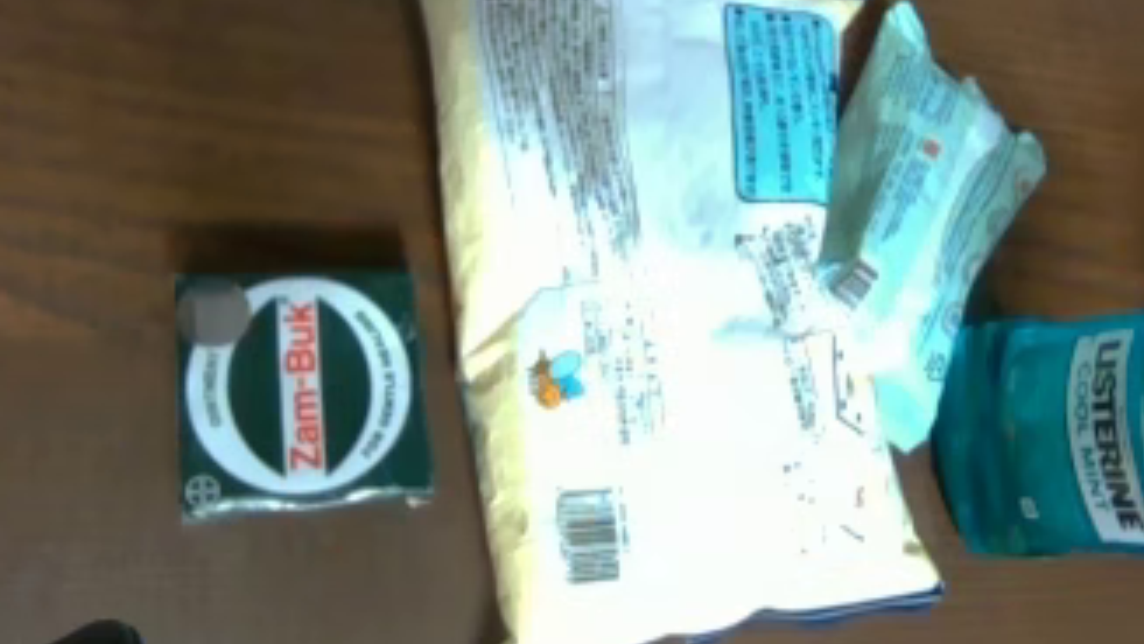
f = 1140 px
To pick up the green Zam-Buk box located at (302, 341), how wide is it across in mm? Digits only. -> 59
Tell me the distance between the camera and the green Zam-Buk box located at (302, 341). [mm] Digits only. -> 293
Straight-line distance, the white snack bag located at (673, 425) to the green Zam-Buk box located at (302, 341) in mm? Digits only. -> 99
